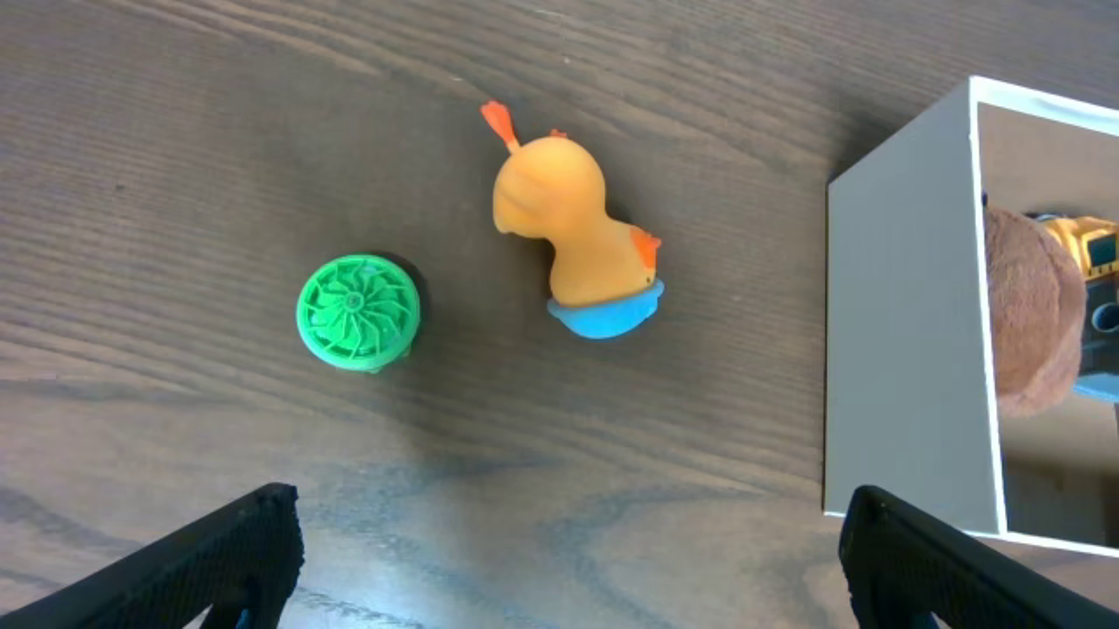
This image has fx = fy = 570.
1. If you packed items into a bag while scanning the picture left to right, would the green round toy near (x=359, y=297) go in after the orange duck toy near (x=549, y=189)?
no
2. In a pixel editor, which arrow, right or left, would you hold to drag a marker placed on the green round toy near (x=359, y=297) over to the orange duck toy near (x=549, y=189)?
right
